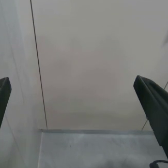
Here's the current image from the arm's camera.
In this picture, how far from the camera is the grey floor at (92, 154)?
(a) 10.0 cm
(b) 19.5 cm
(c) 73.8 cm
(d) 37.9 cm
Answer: c
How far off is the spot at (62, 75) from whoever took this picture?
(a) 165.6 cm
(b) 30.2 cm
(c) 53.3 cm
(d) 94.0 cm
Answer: c
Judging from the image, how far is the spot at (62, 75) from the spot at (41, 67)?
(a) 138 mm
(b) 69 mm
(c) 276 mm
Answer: b
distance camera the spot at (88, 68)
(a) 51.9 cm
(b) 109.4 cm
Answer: a
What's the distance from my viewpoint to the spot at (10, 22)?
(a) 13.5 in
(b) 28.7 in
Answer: a
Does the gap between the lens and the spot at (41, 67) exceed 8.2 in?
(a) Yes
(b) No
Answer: a
